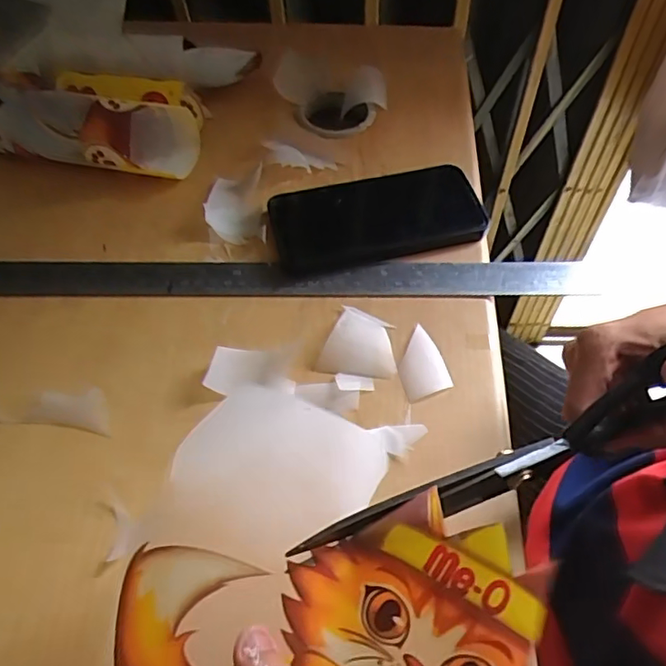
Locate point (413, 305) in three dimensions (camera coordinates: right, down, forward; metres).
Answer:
(0.055, -0.019, 0.378)

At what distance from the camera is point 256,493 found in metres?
0.228

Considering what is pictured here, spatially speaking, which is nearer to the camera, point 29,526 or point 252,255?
point 29,526

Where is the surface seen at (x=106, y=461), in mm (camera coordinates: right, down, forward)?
(-129, 74, 323)

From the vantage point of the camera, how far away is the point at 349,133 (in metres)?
0.478

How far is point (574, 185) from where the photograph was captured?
866 millimetres

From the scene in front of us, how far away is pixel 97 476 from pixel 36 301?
142mm

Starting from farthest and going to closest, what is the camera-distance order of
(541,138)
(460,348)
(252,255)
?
(541,138) > (252,255) > (460,348)

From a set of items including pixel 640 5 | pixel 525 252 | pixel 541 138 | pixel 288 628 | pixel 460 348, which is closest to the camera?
pixel 288 628

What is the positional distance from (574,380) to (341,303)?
158mm

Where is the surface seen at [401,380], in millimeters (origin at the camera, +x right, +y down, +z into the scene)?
(43, 30, 346)

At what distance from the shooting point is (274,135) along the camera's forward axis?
0.471m

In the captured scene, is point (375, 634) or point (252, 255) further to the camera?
point (252, 255)

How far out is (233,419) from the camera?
0.243 m

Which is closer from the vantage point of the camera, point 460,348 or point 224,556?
point 224,556

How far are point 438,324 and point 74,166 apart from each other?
0.308 m

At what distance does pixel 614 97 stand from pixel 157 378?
2.371 ft

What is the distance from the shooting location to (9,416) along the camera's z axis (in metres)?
0.341

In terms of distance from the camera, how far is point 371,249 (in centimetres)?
39.3

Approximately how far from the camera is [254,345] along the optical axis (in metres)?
0.364

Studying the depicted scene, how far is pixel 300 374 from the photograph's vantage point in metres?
0.351

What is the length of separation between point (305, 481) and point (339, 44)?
0.463 meters

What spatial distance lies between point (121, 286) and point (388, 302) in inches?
7.27
